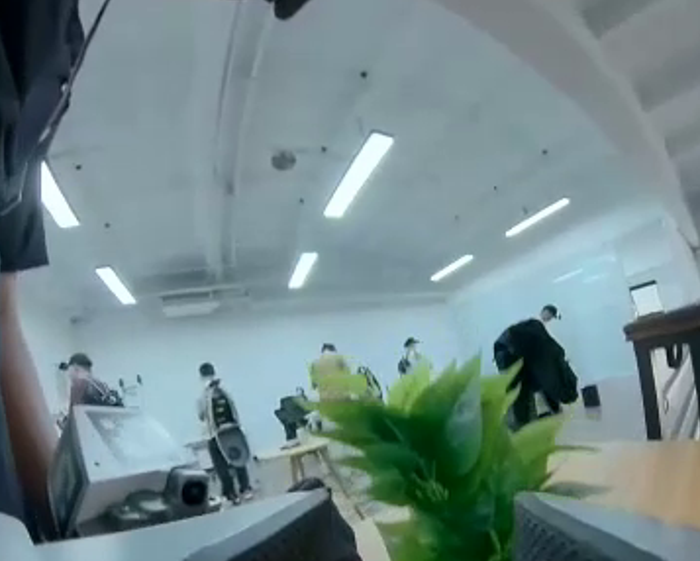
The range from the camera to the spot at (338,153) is 11.0 ft.
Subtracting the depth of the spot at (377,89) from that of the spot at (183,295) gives 7.1 ft.
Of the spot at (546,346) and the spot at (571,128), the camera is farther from the spot at (571,128).
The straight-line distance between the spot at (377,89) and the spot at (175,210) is 8.3 ft.
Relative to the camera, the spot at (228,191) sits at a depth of 11.0 ft.
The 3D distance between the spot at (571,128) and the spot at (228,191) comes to 13.6 ft.
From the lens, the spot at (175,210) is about 11.2 ft away.
